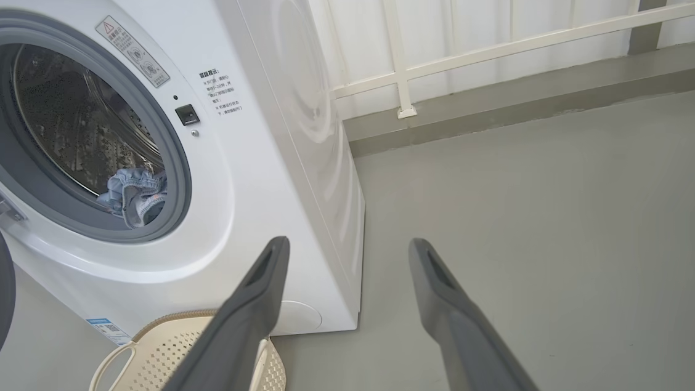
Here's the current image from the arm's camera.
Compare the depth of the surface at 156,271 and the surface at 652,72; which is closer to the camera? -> the surface at 156,271
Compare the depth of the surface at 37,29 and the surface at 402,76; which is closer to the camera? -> the surface at 37,29
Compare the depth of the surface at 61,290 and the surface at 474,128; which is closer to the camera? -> the surface at 61,290
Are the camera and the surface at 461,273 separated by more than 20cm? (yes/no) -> yes
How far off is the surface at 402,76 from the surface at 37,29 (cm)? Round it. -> 93cm
